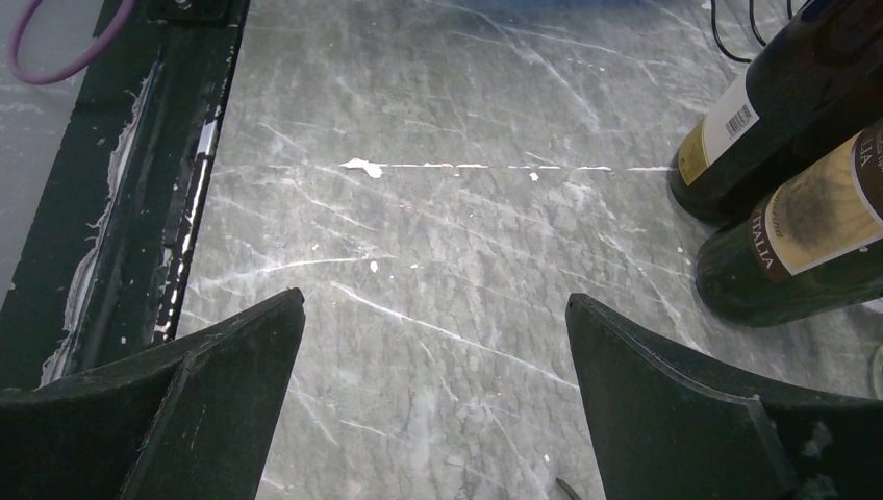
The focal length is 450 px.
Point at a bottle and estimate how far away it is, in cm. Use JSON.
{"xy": [789, 266], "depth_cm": 23.8}
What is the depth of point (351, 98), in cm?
38.2
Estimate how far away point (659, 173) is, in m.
0.360
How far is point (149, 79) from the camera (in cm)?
38.0
